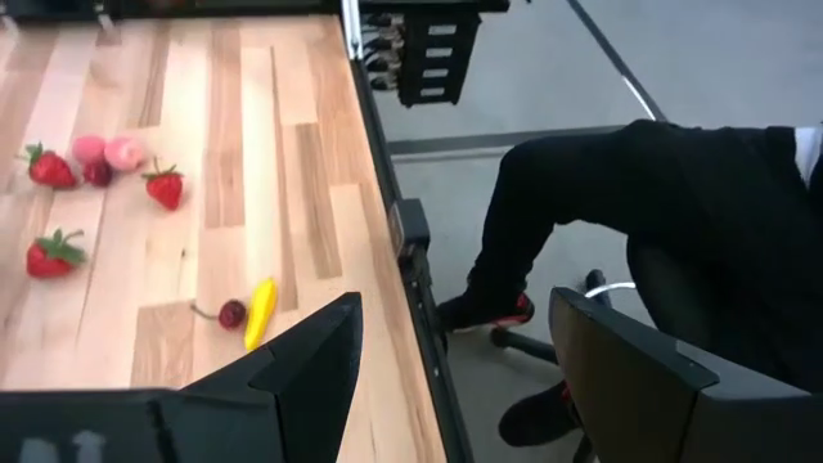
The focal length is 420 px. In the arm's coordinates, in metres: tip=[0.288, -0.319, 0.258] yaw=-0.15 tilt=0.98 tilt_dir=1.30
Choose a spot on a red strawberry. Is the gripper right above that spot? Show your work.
Red strawberry: at (53, 256)
Spot straight below the gripper: (372, 456)
Offset right in the image ≈ -0.279 m
Offset up in the image ≈ 0.140 m
Image right, in the arm's axes = (cos(yaw), sin(yaw)) = (cos(-0.15), sin(-0.15)) = (0.989, -0.149)
Image up, in the arm's axes = (-sin(yaw), cos(yaw)) = (0.149, 0.989)
Move = offset right × image right + offset up × image up = -0.279 × (0.989, -0.149) + 0.140 × (0.149, 0.989) = (-0.255, 0.180) m
Target = tip + move = (0.288, -0.319) + (-0.255, 0.180) = (0.033, -0.139) m
Length of the move = √((-0.255)² + 0.180²) = 0.312 m
Lined up (within 0.02 m)? 0.312 ≥ 0.02, so no
